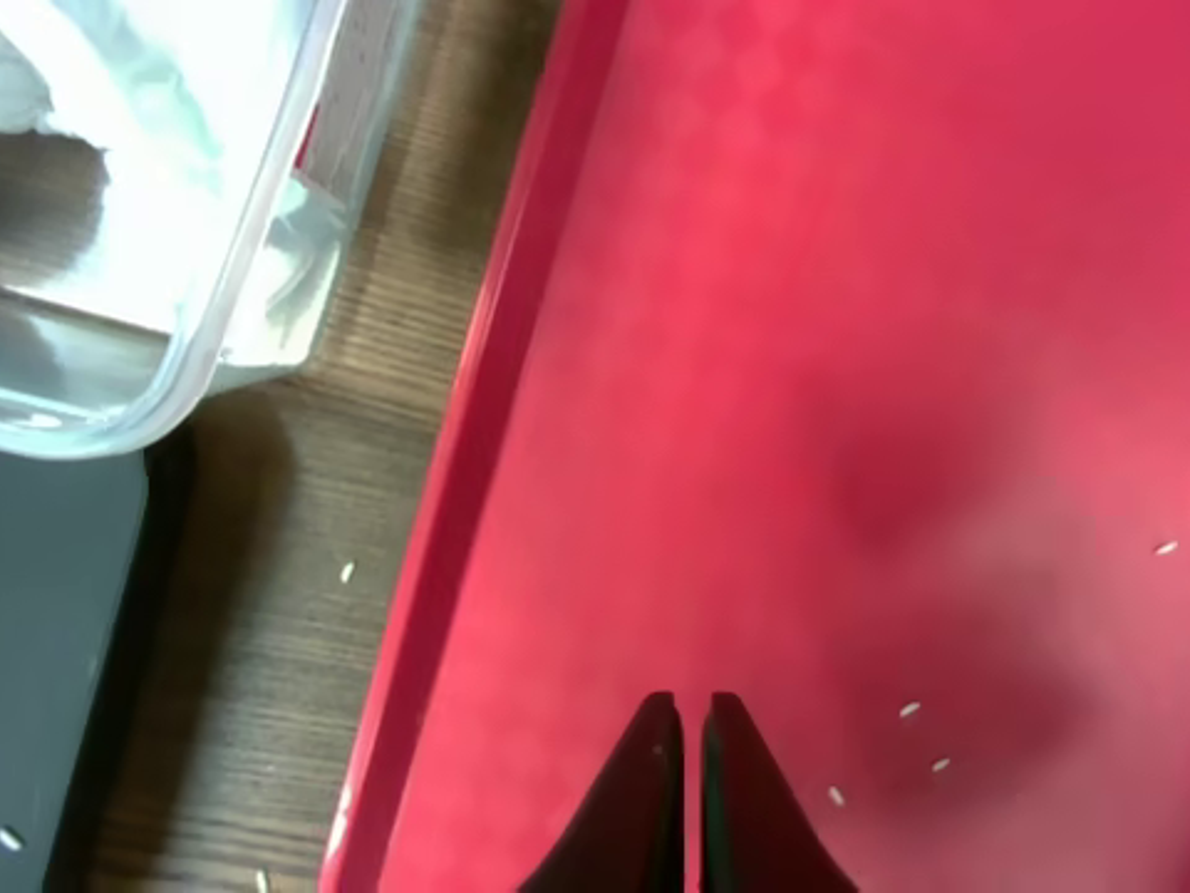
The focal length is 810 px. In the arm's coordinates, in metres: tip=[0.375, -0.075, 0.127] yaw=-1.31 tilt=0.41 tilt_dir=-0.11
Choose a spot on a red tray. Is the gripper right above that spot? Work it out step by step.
Red tray: at (973, 363)
Where the gripper would land: (618, 532)
Offset right in the image ≈ 0.106 m
Offset up in the image ≈ 0.050 m
Image right, in the arm's axes = (cos(yaw), sin(yaw)) = (cos(-1.31), sin(-1.31)) = (0.258, -0.966)
Image up, in the arm's axes = (-sin(yaw), cos(yaw)) = (0.966, 0.258)
Move = offset right × image right + offset up × image up = 0.106 × (0.258, -0.966) + 0.050 × (0.966, 0.258) = (0.076, -0.089) m
Goal = tip + move = (0.375, -0.075) + (0.076, -0.089) = (0.451, -0.164) m
Distance to move = √(0.076² + (-0.089)²) = 0.117 m
Lined up (within 0.02 m)? 0.117 ≥ 0.02, so no
